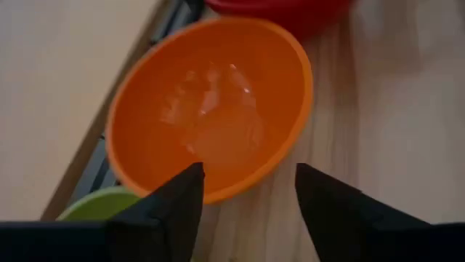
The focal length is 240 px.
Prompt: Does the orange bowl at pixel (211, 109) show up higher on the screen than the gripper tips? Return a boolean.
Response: True.

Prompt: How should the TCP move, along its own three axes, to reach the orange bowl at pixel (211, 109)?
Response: You'd move 4.2 centimetres left, 2.1 centimetres down and 20.5 centimetres forward.

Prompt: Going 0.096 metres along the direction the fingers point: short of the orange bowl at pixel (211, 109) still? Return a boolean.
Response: True

